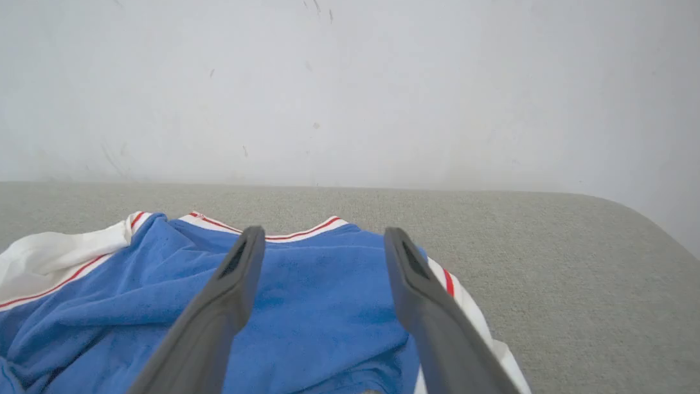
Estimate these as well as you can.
Question: Which one is deeper in the image, point (184, 95) or point (378, 281)? Tell me briefly.
Answer: I'd go with point (184, 95).

Question: What's the depth of the garment at pixel (314, 312) in this frame, in millimetres? Roughly is fine. Tell me briefly.
Answer: The camera is 209 mm from the garment at pixel (314, 312).

Question: Range to point (574, 277), in millimetres? Roughly is fine. Tell me briefly.
Answer: It's 280 mm away.

Question: Say the depth of point (308, 311). In millimetres, please. Roughly is fine. Tell me briefly.
Answer: About 210 mm.

Question: hey which is further back, point (4, 384) or point (204, 44)
Tell me briefly.
Answer: The more distant is point (204, 44).

Question: Work out how far point (605, 118) is from the camera's viewpoint. In millimetres, please. Roughly is fine. Tell me briefly.
Answer: Roughly 462 mm.

